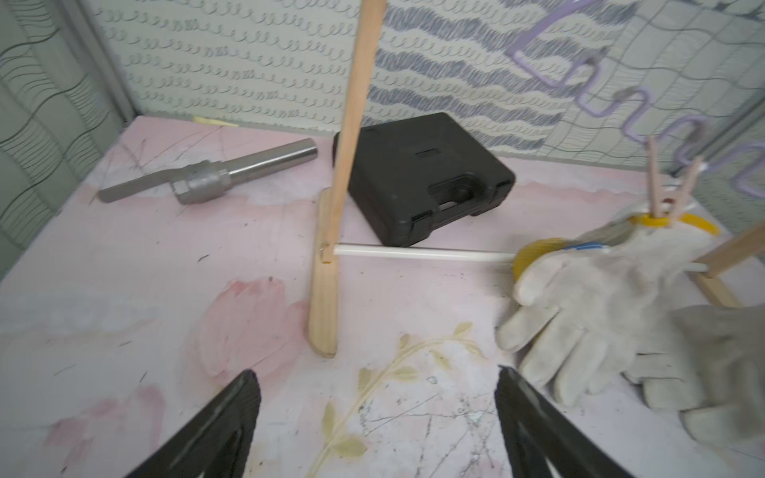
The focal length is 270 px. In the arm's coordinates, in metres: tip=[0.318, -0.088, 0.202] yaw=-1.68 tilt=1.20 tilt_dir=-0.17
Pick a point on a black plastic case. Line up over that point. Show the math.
Black plastic case: pixel (422, 177)
Going straight down, the gripper lands at: (342, 446)
Error right in the picture ≈ 0.080 m
Error up in the picture ≈ 0.272 m
Picture right, in the arm's axes = (cos(yaw), sin(yaw)) = (cos(-1.68), sin(-1.68)) = (-0.109, -0.994)
Picture up, in the arm's axes = (-sin(yaw), cos(yaw)) = (0.994, -0.109)
Move = error right × picture right + error up × picture up = 0.080 × (-0.109, -0.994) + 0.272 × (0.994, -0.109) = (0.262, -0.109) m
Target = tip + move = (0.318, -0.088) + (0.262, -0.109) = (0.580, -0.197) m
Distance to move = √(0.262² + (-0.109)²) = 0.284 m
Lined up before moving (within 0.02 m)? 0.284 ≥ 0.02, so no
